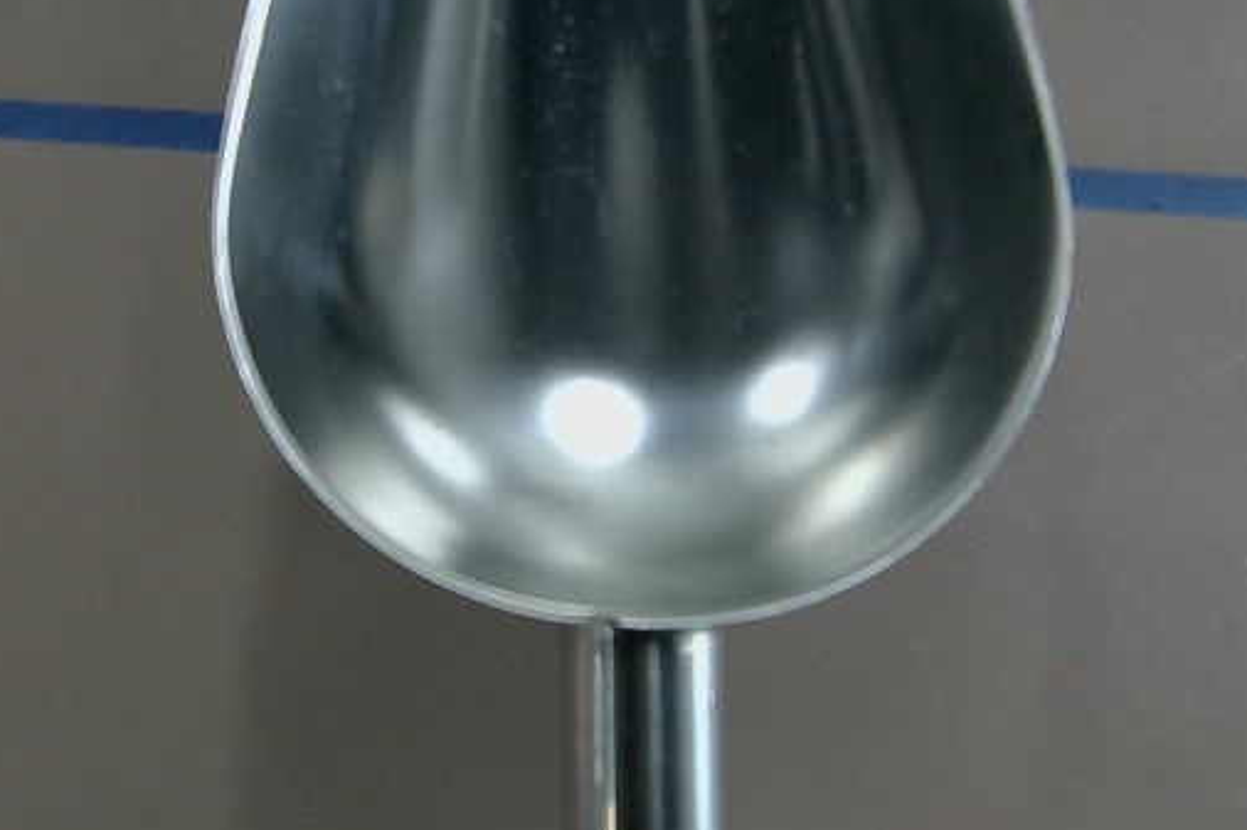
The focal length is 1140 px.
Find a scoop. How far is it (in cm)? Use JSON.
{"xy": [641, 225], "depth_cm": 15.4}
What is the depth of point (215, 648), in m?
0.272
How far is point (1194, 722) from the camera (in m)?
0.266
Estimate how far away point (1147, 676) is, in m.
0.267
